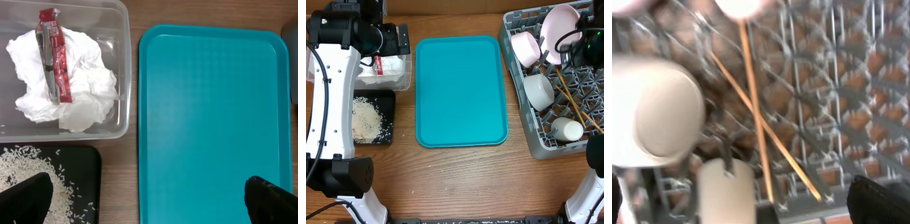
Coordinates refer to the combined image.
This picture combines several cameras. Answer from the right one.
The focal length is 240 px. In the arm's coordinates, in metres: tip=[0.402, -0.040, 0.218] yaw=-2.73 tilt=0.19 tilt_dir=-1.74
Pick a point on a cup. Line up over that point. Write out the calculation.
Cup: at (723, 197)
Going straight down, the gripper lands at: (716, 80)
Error right in the picture ≈ 0.003 m
Error up in the picture ≈ -0.110 m
Picture right, in the arm's axes = (cos(yaw), sin(yaw)) = (cos(-2.73), sin(-2.73)) = (-0.916, -0.400)
Picture up, in the arm's axes = (-sin(yaw), cos(yaw)) = (0.400, -0.916)
Move = error right · picture right + error up · picture up = 0.003 · (-0.916, -0.400) + (-0.110) · (0.400, -0.916) = (-0.047, 0.100) m
New position = tip + move = (0.402, -0.040) + (-0.047, 0.100) = (0.355, 0.060) m
Distance to move = √((-0.047)² + 0.100²) = 0.110 m
Lined up to begin with (within 0.02 m)? 0.110 ≥ 0.02, so no
